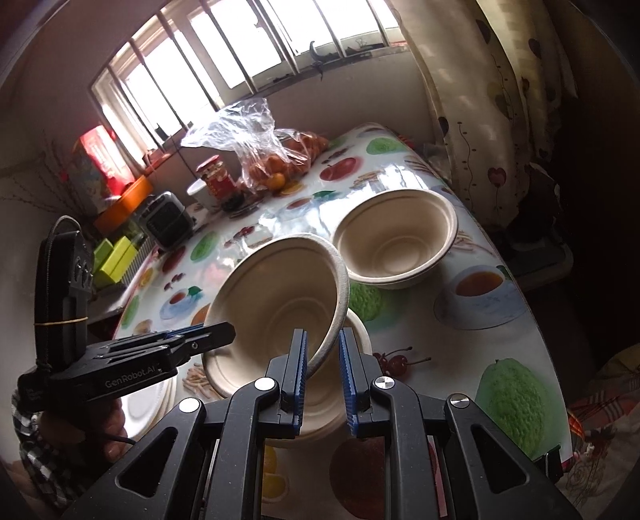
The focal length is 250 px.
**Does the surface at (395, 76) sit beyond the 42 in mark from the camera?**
nope

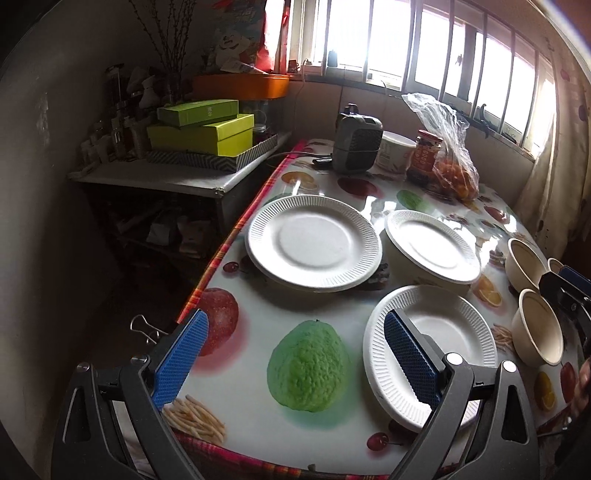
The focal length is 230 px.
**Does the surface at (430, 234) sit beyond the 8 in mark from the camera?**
yep

